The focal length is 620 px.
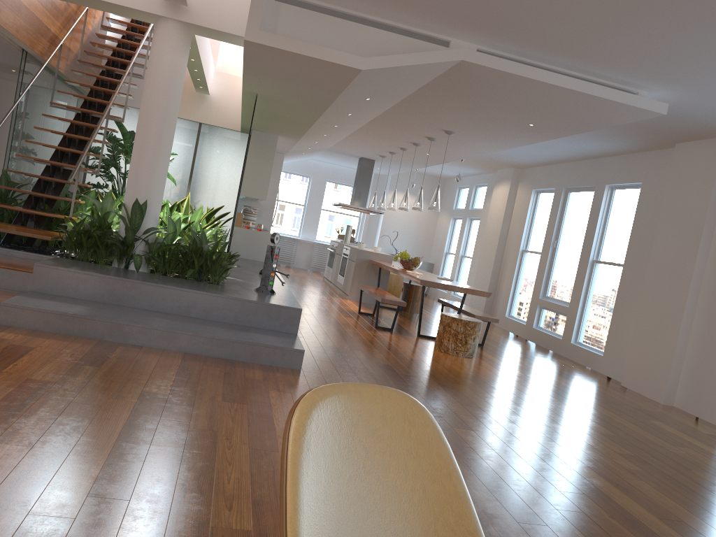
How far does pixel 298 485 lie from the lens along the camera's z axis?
1201 mm

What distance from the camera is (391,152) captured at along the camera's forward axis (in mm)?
10436

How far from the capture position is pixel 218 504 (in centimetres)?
229

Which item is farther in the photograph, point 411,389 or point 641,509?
point 411,389

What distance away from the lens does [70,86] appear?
829 centimetres

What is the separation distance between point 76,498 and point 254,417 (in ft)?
4.17

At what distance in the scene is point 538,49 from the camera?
4.68 meters

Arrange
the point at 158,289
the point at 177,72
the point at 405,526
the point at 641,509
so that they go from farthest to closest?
1. the point at 177,72
2. the point at 158,289
3. the point at 641,509
4. the point at 405,526

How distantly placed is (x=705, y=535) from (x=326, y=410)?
253cm

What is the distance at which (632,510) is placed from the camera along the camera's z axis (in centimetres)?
308

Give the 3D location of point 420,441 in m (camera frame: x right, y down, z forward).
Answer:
(0.15, 0.41, 1.46)

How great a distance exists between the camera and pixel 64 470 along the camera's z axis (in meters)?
2.31

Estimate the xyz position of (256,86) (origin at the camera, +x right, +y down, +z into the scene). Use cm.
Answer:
(-98, -175, 595)

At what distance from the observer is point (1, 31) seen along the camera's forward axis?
5.82m

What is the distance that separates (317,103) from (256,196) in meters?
3.30

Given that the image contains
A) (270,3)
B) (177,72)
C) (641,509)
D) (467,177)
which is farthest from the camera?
(467,177)

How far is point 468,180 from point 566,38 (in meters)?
8.79

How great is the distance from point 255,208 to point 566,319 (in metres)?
5.56

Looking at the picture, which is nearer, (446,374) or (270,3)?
(270,3)

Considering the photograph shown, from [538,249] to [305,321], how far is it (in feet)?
15.1

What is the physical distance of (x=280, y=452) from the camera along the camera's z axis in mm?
2921

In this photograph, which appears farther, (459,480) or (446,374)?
(446,374)

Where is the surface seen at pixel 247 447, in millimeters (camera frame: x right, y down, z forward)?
(-515, 836, 2900)
